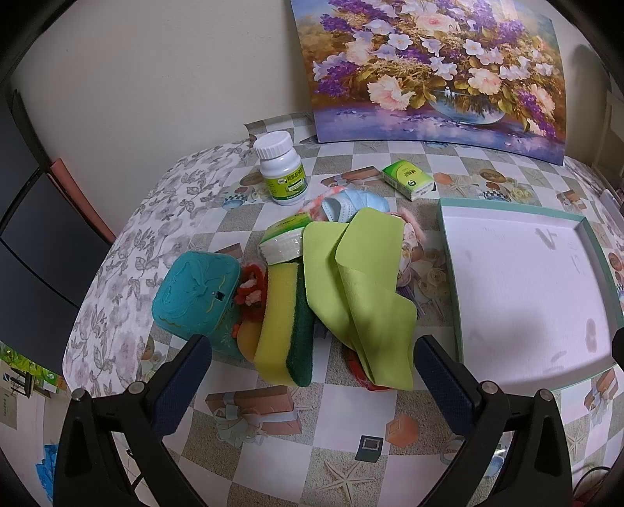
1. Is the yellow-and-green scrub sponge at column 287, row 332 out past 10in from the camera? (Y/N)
N.
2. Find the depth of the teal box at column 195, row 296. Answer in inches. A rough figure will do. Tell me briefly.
7in or so.
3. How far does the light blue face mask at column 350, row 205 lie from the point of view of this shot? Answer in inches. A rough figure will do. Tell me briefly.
8in.
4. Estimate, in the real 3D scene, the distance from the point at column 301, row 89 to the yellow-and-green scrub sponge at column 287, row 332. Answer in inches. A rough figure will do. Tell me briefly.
Approximately 21in.
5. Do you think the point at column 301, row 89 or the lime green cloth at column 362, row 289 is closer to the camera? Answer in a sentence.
That's the lime green cloth at column 362, row 289.
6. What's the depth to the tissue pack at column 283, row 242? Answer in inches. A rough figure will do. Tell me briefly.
Estimated at 7in.
